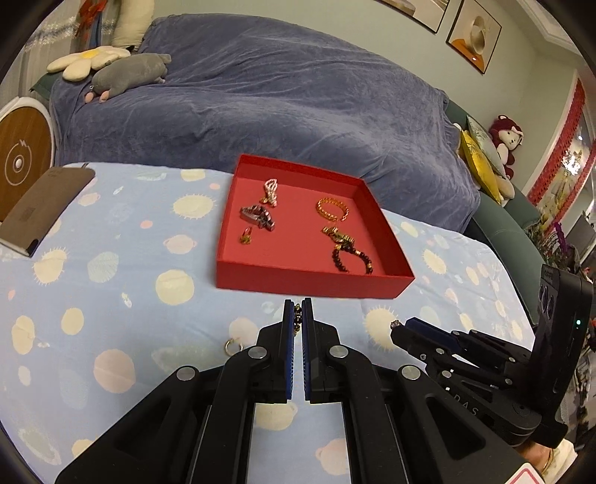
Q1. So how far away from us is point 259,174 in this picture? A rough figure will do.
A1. 39 cm

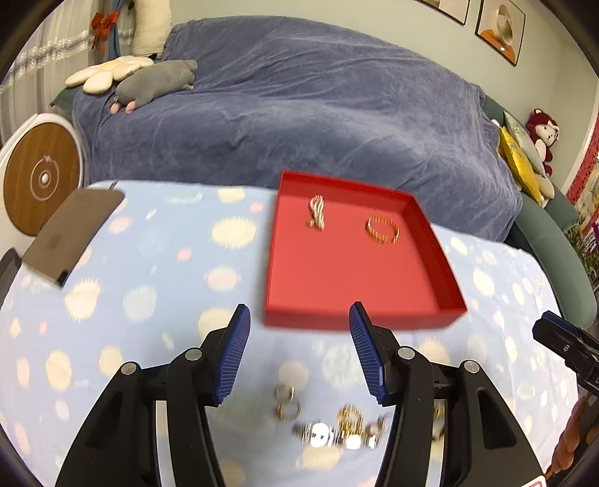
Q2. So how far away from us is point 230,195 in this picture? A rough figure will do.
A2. 37 cm

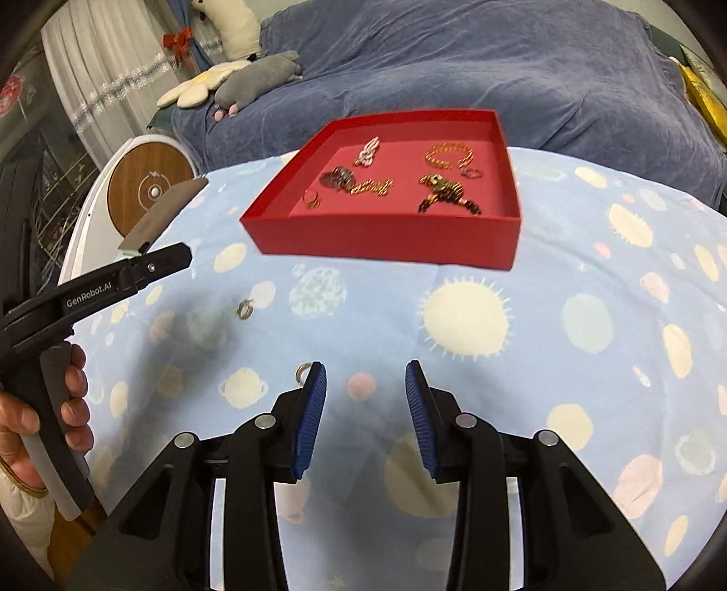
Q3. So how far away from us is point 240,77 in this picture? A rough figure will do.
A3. 83 cm

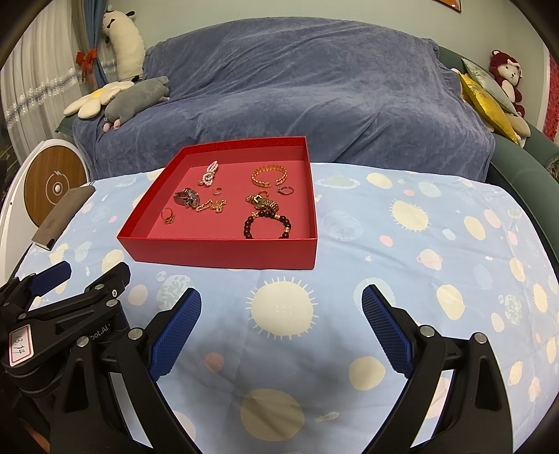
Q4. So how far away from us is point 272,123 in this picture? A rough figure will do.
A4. 72 cm

